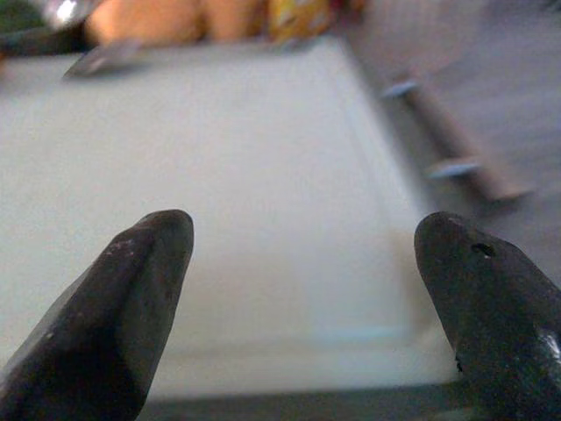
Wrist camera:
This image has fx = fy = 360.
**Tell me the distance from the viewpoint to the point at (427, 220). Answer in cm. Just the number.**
9.8

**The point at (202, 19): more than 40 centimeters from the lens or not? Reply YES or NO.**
NO

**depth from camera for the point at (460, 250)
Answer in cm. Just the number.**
7.9

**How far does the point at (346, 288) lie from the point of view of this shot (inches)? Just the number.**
4.4

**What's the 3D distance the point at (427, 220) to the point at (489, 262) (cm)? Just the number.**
2.9

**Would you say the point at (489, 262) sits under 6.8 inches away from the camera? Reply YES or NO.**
YES

